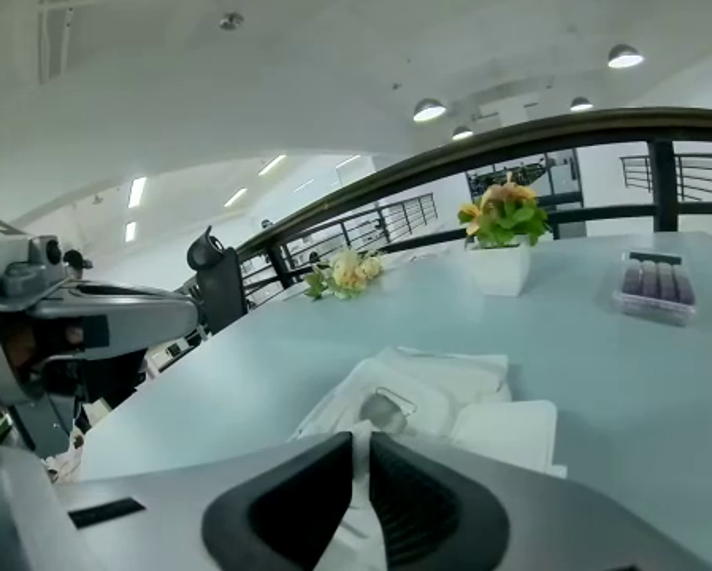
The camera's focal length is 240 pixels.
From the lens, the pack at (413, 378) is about 13.9 cm away.
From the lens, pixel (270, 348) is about 39.7 cm away.
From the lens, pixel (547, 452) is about 8.3 cm away.
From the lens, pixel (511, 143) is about 45.9 cm away.
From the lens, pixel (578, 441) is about 8.9 cm away.
